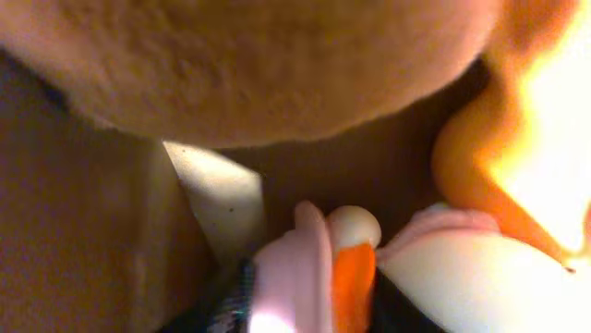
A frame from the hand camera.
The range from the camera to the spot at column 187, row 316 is 60 mm.
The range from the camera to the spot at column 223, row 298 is 67 mm.
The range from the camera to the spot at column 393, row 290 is 70 mm.
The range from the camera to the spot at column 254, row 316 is 82 mm.
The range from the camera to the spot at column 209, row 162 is 121 mm.
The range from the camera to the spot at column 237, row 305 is 78 mm.
